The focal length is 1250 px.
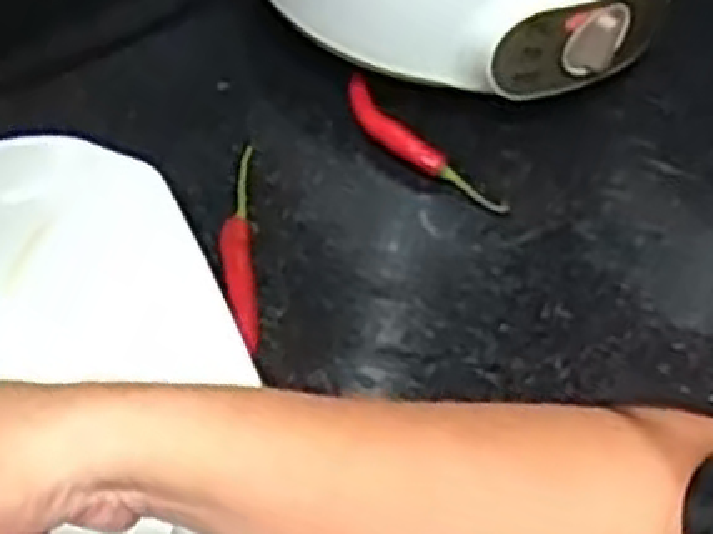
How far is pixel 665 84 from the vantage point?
2.897 ft

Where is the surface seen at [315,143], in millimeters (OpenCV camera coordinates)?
(-27, -80, 813)

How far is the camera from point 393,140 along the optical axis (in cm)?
79.9

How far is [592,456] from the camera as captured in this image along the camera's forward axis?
400 millimetres

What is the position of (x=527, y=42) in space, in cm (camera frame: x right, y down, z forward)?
(10.3, -13.7, 77.1)

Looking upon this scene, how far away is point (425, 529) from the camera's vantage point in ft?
1.327

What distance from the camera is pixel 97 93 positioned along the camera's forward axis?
0.801m

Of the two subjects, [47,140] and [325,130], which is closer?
[47,140]

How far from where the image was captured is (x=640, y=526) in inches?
15.20

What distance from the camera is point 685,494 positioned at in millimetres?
389

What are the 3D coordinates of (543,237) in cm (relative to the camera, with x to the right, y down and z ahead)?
(11.2, -1.8, 77.1)

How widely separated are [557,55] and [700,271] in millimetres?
158

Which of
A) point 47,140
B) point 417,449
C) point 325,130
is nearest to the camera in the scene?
point 417,449

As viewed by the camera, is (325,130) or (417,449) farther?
(325,130)

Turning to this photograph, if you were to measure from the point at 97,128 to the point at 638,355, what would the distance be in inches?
14.05

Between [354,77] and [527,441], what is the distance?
1.546ft

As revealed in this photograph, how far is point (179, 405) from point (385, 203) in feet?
1.243

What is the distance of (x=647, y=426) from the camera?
1.319ft

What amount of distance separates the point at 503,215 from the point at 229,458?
1.324 ft

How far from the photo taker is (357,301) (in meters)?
0.722

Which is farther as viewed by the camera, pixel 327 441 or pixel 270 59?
pixel 270 59

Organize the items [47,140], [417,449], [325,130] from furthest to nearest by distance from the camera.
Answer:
[325,130], [47,140], [417,449]

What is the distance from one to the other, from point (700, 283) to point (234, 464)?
16.86 inches
